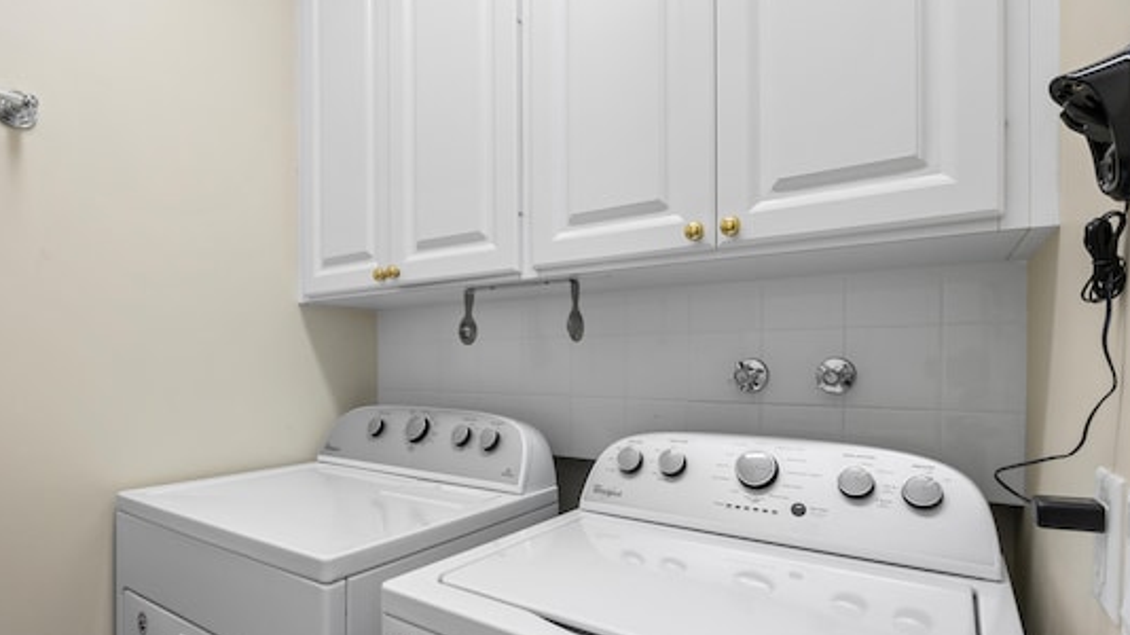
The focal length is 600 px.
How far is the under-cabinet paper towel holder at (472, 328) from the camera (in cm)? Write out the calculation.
Edge pixels: (458, 321), (584, 318)
Actual size ≈ 29.7 cm
Apparent size = √((584 - 458)² + (321 - 318)²) = 126 px
Distance from the camera = focal length × actual size / apparent size = 600 × 29.7 / 126 = 141.4 cm
